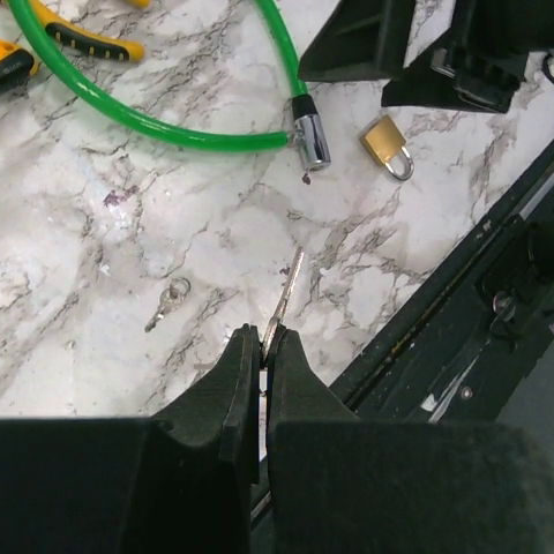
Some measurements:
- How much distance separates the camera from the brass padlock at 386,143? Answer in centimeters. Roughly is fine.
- I'd estimate 40 centimeters.
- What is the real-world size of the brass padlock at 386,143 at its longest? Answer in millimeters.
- 61 millimeters, roughly.
